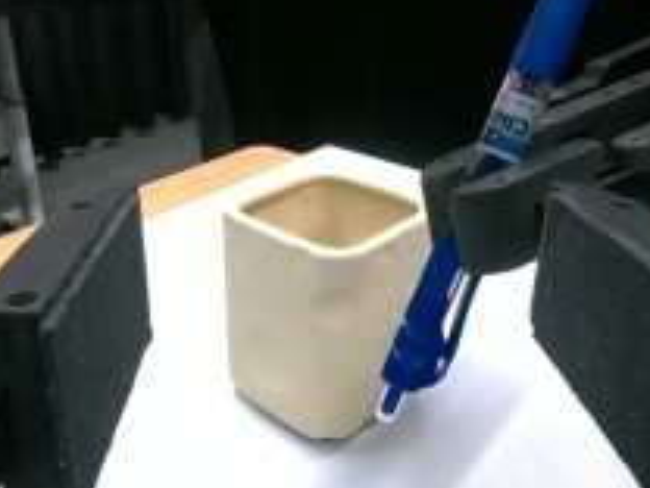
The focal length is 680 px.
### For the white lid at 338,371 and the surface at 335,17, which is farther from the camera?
I can't answer that: there isn't a white lid in the photo.

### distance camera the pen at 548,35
Its depth is about 16.5 cm.

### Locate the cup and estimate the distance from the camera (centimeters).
320,301, 28.8 cm

